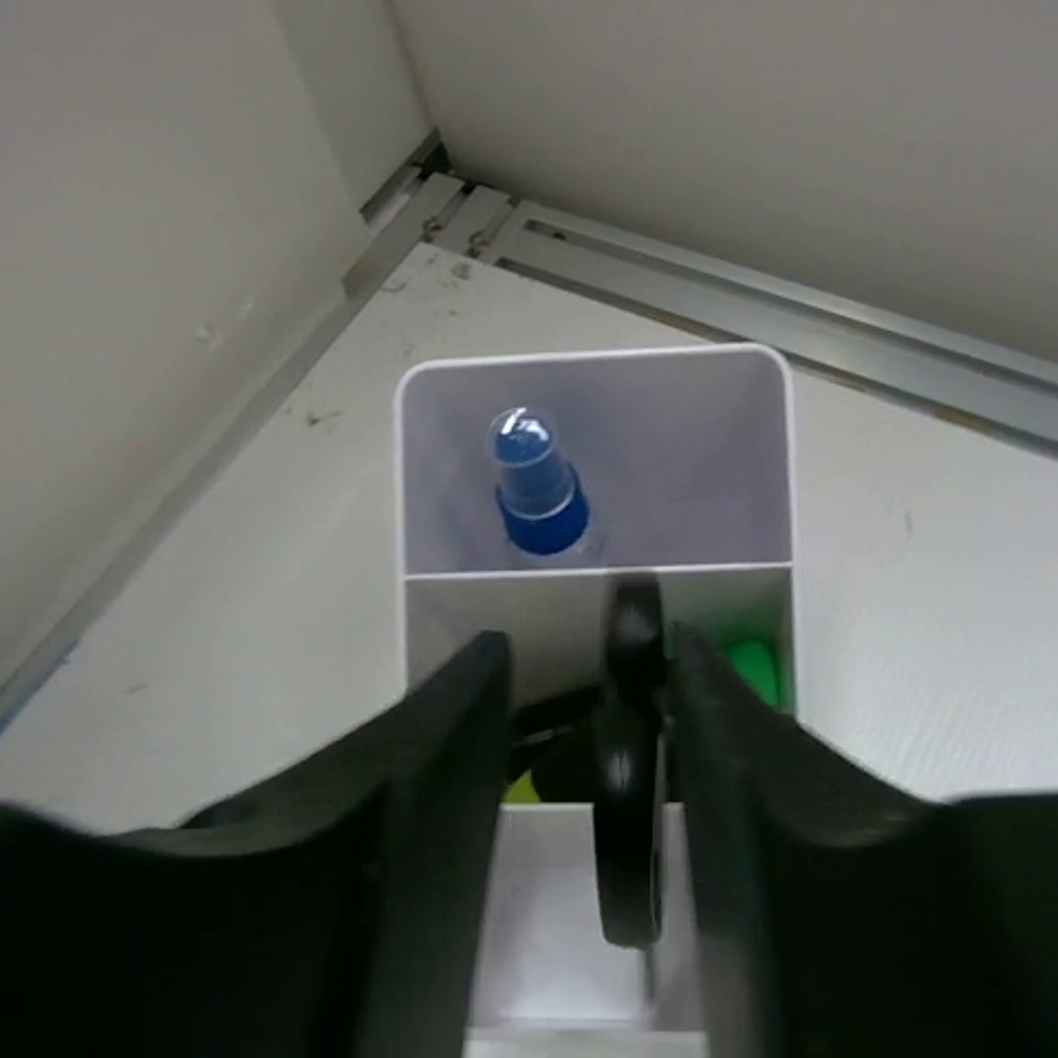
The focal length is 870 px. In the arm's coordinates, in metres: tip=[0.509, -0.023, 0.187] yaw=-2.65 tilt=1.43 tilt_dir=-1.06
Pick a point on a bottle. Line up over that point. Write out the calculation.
Bottle: pixel (545, 512)
Going straight down, the gripper lands at: (672, 846)
Error right in the picture ~ -0.019 m
Error up in the picture ~ 0.056 m
Picture right, in the arm's axes = (cos(yaw), sin(yaw)) = (cos(-2.65), sin(-2.65)) = (-0.882, -0.472)
Picture up, in the arm's axes = (-sin(yaw), cos(yaw)) = (0.472, -0.882)
Move = error right * picture right + error up * picture up = -0.019 * (-0.882, -0.472) + 0.056 * (0.472, -0.882) = (0.043, -0.040) m
Target = tip + move = (0.509, -0.023) + (0.043, -0.040) = (0.552, -0.063) m
Length of the move = sqrt(0.043**2 + (-0.040)**2) = 0.059 m
Lined up to begin with (within 0.02 m)? 0.059 >= 0.02, so no
